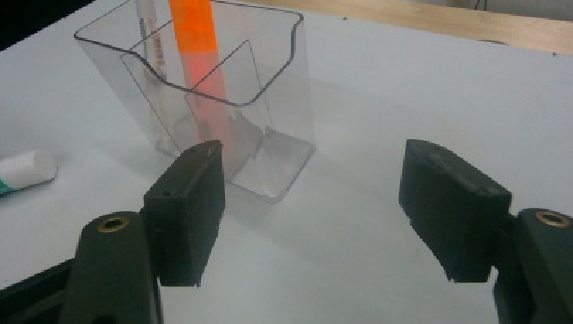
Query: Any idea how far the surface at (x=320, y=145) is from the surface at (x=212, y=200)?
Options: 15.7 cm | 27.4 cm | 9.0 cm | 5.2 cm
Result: 15.7 cm
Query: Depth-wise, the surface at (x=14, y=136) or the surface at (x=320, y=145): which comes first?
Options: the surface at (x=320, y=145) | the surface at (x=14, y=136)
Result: the surface at (x=320, y=145)
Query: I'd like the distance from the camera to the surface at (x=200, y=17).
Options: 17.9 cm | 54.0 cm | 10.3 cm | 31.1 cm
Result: 17.9 cm
